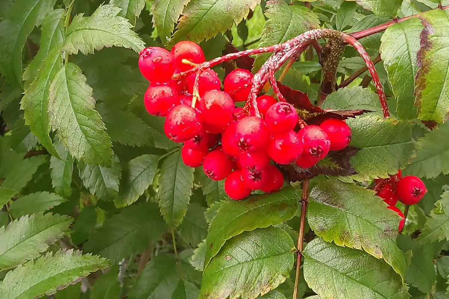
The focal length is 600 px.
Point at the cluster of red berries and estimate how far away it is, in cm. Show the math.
Location: (230, 125)
Endpoints: (139, 65), (311, 166)
Apparent size = sqrt((311 - 139)^2 + (166 - 65)^2) = 199 px
Real size ≈ 4.7 cm
Distance from the camera = focal length * real size / apparent size = 600 * 4.7 / 199 = 14.2 cm
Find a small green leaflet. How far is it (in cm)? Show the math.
Location: (78, 117)
Endpoints: (60, 70), (95, 162)
Apparent size = sqrt((95 - 60)^2 + (162 - 70)^2) = 98 px
Real size ≈ 2.7 cm
Distance from the camera = focal length * real size / apparent size = 600 * 2.7 / 98 = 16.5 cm
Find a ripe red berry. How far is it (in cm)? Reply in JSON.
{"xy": [216, 110], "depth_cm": 13.4}
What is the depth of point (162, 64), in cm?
14.0
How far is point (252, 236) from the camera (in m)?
0.153
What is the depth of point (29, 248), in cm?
18.2
